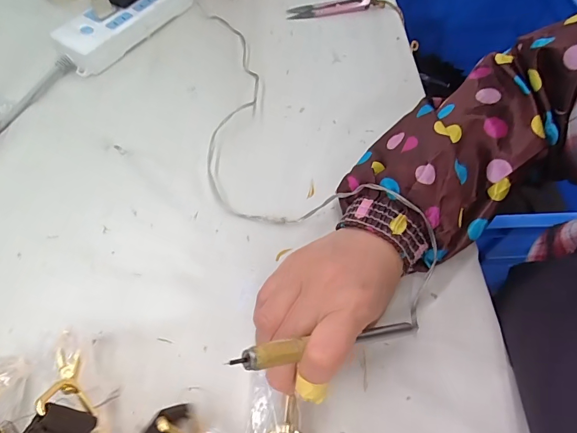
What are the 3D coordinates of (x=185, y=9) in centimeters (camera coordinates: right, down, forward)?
(-13.4, -26.9, 49.8)

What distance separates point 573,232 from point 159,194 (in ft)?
1.087

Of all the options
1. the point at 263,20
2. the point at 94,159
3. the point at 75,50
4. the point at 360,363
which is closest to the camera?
the point at 360,363

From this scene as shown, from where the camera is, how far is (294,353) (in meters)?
0.194

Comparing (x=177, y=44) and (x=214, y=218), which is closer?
(x=214, y=218)

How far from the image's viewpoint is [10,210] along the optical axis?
357 millimetres

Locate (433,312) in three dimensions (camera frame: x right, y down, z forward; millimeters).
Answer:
(106, 70, 277)

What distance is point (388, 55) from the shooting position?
42.9 centimetres

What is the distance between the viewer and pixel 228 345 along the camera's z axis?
282 millimetres

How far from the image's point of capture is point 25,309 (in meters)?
0.303

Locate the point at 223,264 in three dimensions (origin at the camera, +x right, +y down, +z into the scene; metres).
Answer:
(-0.054, 0.040, 0.316)

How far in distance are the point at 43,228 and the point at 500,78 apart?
407mm

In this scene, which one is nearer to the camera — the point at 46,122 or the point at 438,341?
the point at 438,341

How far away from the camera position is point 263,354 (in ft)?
0.609

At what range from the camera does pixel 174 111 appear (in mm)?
420

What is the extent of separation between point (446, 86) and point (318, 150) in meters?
0.958

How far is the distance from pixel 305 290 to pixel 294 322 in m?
0.019

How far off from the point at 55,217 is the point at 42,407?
19.6cm

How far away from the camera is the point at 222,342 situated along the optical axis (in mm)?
283

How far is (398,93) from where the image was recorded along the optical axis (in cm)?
40.1

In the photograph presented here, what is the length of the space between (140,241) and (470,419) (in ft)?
0.928

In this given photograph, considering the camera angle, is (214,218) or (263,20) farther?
(263,20)

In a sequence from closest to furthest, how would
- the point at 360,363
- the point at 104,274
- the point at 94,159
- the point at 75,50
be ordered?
the point at 360,363 < the point at 104,274 < the point at 94,159 < the point at 75,50
